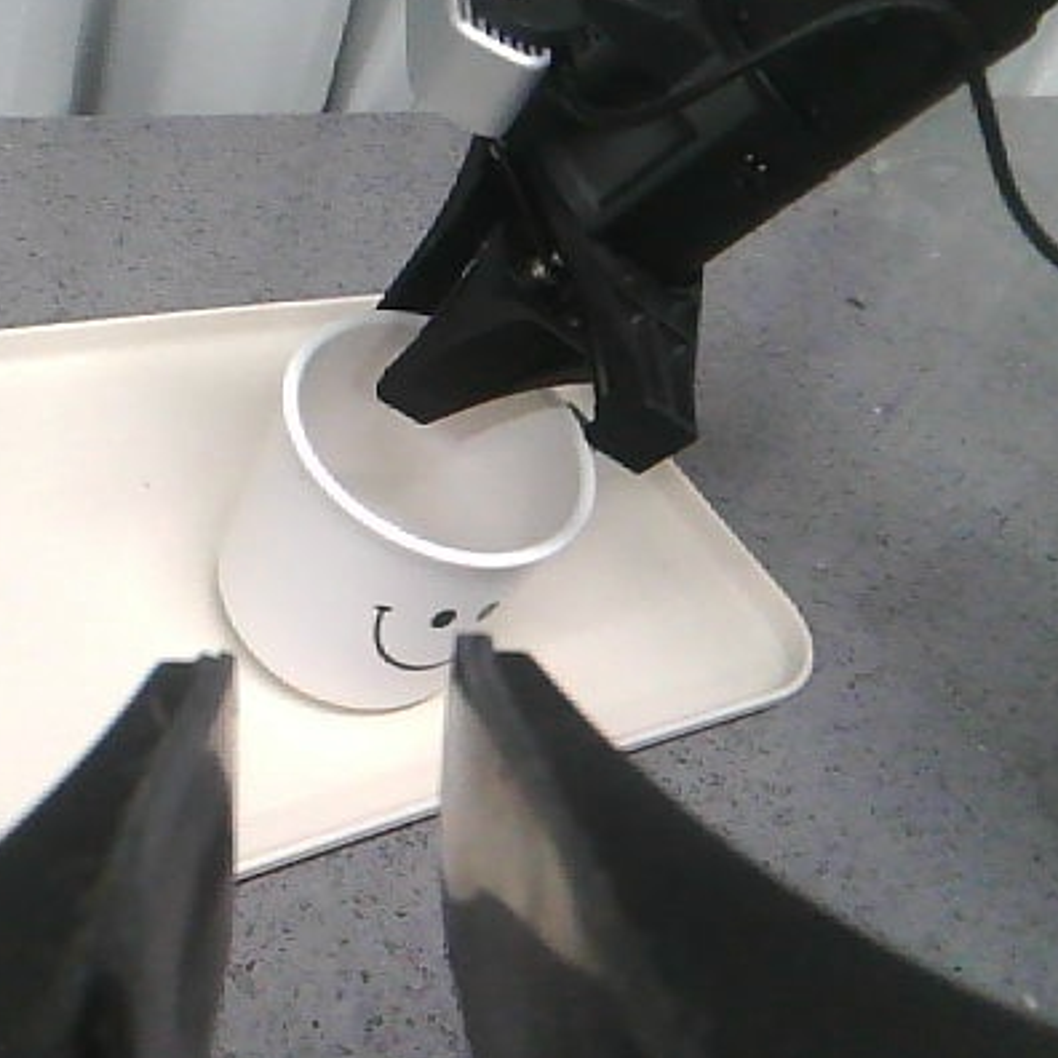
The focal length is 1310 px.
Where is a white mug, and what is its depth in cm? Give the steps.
Pixel: (380, 535)
Edge pixels: (264, 446), (508, 591)
Size in the image = √((508 - 264)² + (591 - 446)²) = 284 px
Physical size ≈ 7.5 cm
Depth = focal length × physical size / size in the image = 1310 × 7.5 / 284 = 34.6 cm
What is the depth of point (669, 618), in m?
0.46
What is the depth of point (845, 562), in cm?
51.7
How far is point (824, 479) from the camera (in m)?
0.55
